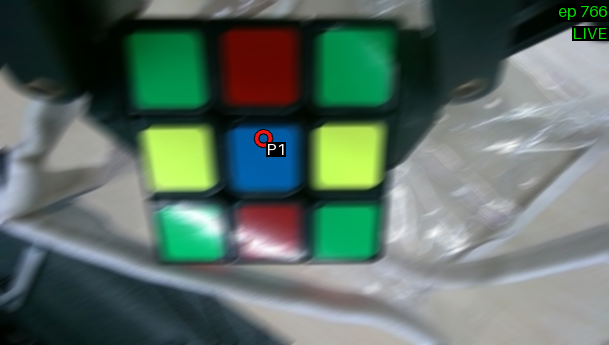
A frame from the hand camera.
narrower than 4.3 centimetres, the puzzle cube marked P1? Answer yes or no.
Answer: no
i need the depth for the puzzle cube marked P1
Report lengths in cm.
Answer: It's roughly 6.7 centimetres from the lens.
